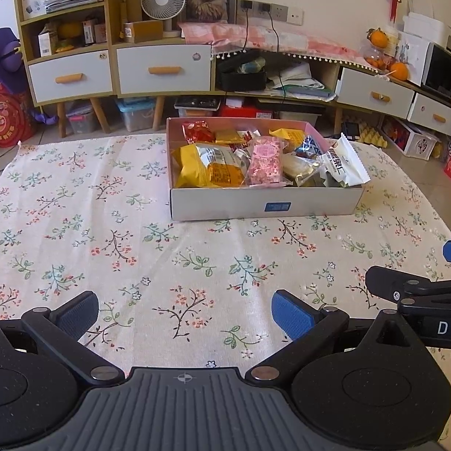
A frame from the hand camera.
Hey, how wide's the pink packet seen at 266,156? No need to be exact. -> A gripper closing on the pink packet seen at 266,156 needs an opening of about 4cm.
